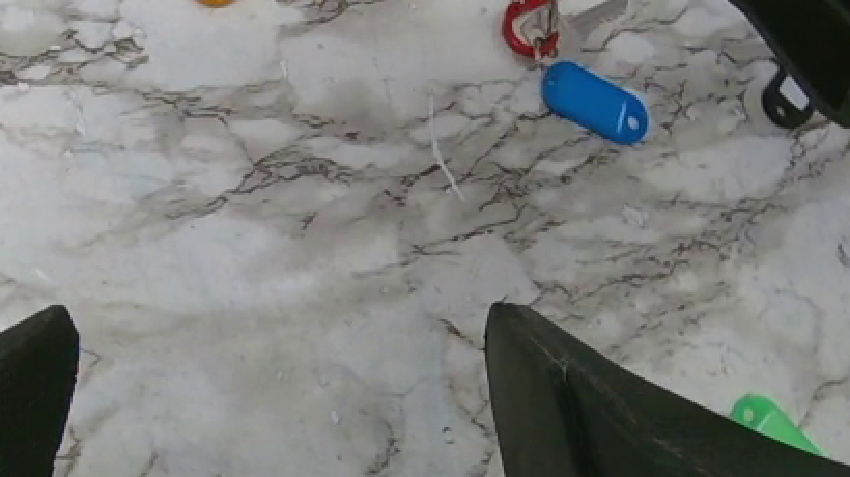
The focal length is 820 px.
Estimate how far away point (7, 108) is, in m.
0.268
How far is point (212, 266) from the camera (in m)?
0.272
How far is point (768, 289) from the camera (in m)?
0.324
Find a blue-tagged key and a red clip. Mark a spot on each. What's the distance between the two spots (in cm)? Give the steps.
Blue-tagged key: pixel (577, 92), depth: about 31.6 cm
Red clip: pixel (542, 3), depth: about 32.5 cm
Difference in the image plane: about 3.9 cm
Depth difference = 32.5 - 31.6 = 0.9 cm
Total distance = sqrt(difference in the image plane^2 + depth difference^2) = sqrt(3.9^2 + 0.9^2) = 4.0 cm
